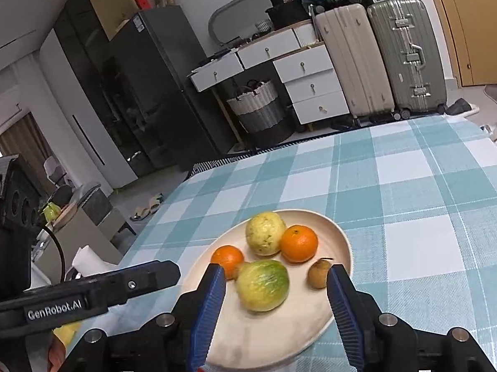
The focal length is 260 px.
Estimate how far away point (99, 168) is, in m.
2.889
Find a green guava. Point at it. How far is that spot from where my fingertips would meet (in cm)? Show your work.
Where the fingertips would meet: at (278, 279), depth ≈ 12.9 cm
Green guava: at (263, 284), depth ≈ 23.0 cm
Ahead = object depth − fingertip depth = 23.0 − 12.9 = 10.1 cm
Right of the fingertips ≈ -1.3 cm
Down from the fingertips ≈ 3.3 cm
Distance = √(ahead² + right² + down²) = √(10.1² + (-1.3)² + 3.3²) = 10.7 cm
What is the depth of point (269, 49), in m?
1.416
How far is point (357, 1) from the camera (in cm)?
108.4
